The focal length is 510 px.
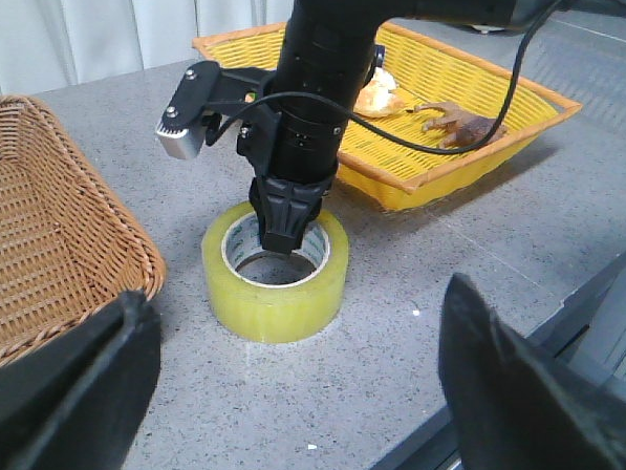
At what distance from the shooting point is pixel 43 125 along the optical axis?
0.48 meters

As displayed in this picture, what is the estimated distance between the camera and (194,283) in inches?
16.84

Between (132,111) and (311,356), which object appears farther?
(132,111)

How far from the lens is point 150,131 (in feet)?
2.02

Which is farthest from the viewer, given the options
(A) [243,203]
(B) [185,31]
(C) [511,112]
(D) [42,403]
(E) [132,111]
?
(B) [185,31]

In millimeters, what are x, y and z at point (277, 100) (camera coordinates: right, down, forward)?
(-22, -84, 316)

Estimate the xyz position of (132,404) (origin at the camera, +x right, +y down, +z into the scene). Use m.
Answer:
(-0.033, 0.031, 0.097)

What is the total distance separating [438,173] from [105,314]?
37.2cm

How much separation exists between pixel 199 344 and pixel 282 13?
0.65 metres

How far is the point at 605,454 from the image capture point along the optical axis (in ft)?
0.21

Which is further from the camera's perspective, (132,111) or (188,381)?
(132,111)

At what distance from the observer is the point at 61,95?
67.7 cm

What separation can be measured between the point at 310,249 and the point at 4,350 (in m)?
0.22

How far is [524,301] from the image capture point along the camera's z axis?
0.43 meters

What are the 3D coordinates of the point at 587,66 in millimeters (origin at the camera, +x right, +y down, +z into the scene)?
(438, -269, 820)

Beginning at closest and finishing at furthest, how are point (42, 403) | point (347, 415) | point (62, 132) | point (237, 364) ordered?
point (42, 403), point (347, 415), point (237, 364), point (62, 132)

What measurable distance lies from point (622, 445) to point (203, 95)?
304 millimetres

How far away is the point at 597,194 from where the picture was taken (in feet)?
1.79

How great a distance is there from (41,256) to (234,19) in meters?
0.53

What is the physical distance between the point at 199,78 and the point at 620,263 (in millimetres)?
415

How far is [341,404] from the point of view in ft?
1.15

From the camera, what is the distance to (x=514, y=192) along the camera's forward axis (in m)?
0.54

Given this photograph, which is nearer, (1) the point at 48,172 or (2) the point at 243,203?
(2) the point at 243,203
